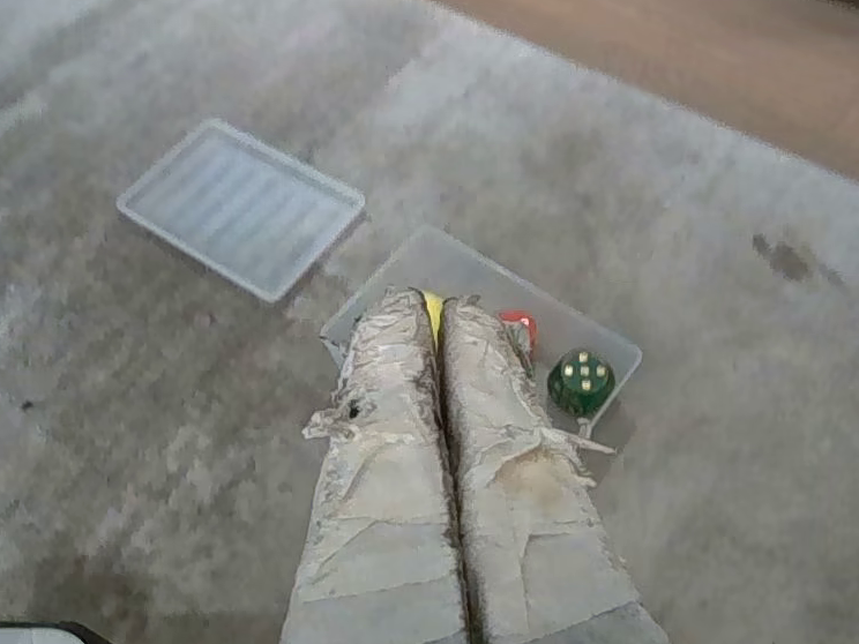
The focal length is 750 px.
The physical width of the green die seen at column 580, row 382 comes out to 0.061m.
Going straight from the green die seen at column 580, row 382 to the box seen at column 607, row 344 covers 0.055m.
